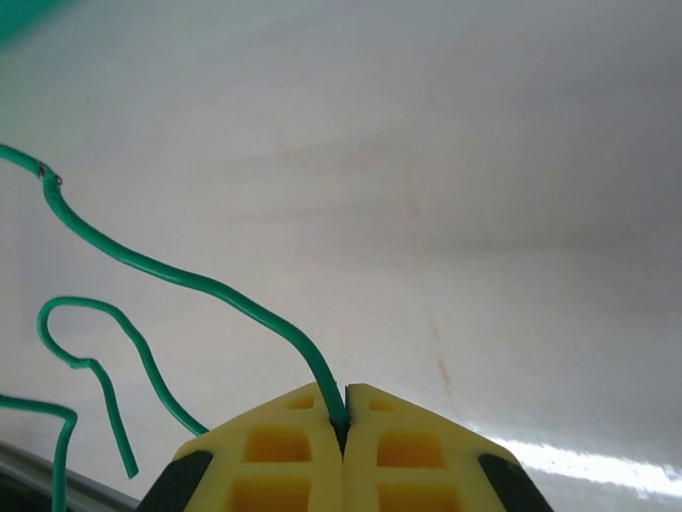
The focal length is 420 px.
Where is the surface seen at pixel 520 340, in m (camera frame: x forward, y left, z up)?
(0.168, -0.073, -0.034)

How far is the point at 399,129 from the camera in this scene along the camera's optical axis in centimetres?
19.4

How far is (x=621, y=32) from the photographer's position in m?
0.148

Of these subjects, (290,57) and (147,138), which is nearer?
(290,57)

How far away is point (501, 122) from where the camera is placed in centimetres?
17.0

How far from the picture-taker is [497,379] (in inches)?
6.79

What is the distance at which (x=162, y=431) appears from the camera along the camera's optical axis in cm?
28.8

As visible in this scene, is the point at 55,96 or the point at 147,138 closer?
the point at 147,138

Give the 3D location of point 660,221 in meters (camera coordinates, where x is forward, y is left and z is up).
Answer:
(0.143, -0.111, 0.012)

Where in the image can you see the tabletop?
(480,160)

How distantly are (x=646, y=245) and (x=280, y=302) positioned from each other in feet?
0.548

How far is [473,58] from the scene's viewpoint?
175 millimetres

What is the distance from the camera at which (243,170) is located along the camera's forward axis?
0.804ft

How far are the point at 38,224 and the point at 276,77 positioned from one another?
0.947 ft

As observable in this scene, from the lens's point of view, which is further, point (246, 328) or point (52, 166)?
point (52, 166)

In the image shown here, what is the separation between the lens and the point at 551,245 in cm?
16.1

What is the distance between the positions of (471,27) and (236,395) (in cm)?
22.8

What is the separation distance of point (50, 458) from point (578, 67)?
0.481 meters

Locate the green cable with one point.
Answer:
[161, 268]
